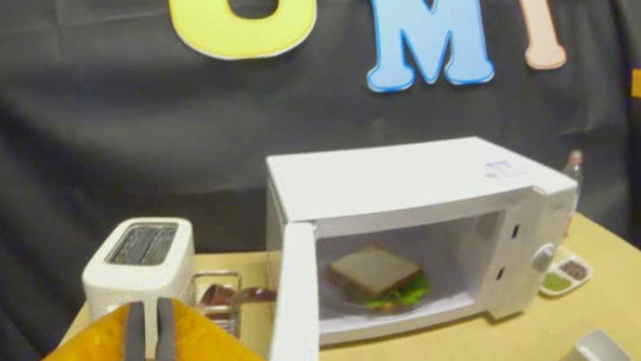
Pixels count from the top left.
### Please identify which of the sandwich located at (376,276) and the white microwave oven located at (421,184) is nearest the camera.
white microwave oven

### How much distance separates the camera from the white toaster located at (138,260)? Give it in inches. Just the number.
19.5

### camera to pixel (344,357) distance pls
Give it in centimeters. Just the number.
56.0

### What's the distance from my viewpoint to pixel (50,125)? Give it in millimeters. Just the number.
652

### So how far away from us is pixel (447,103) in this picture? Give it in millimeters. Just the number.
938

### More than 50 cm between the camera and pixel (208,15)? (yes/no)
yes

